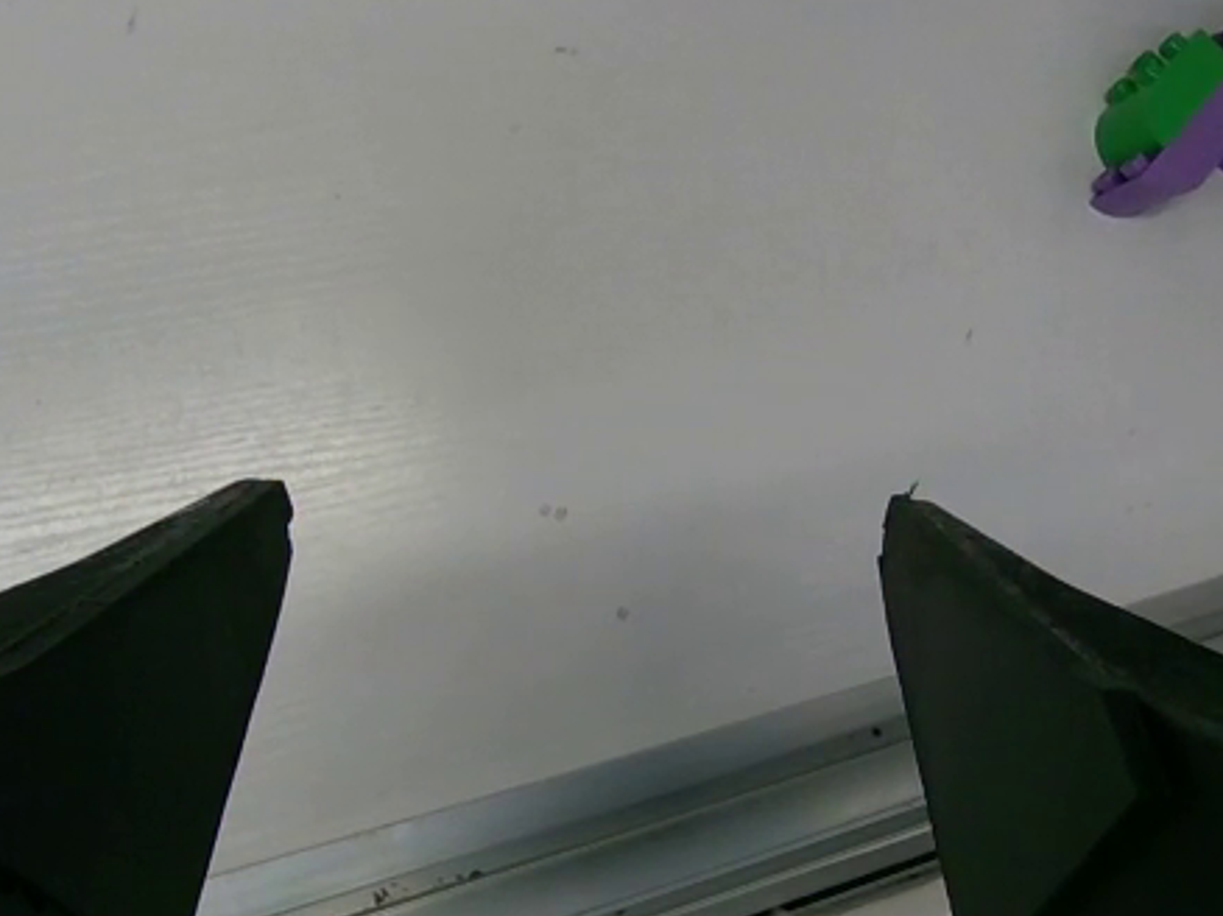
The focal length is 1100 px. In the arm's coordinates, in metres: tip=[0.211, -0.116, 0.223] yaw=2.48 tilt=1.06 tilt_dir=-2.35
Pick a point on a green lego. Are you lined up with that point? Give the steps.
Green lego: at (1171, 82)
Where the gripper would land if lowered vertically: (469, 549)
Offset right in the picture ~ 0.245 m
Offset up in the picture ~ 0.170 m
Picture right, in the arm's axes = (cos(yaw), sin(yaw)) = (cos(2.48), sin(2.48)) = (-0.789, 0.614)
Picture up, in the arm's axes = (-sin(yaw), cos(yaw)) = (-0.614, -0.789)
Move = offset right * picture right + offset up * picture up = 0.245 * (-0.789, 0.614) + 0.170 * (-0.614, -0.789) = (-0.298, 0.016) m
Goal = tip + move = (0.211, -0.116) + (-0.298, 0.016) = (-0.087, -0.100) m
Length of the move = sqrt((-0.298)**2 + 0.016**2) = 0.298 m
Lined up (within 0.02 m)? 0.298 >= 0.02, so no
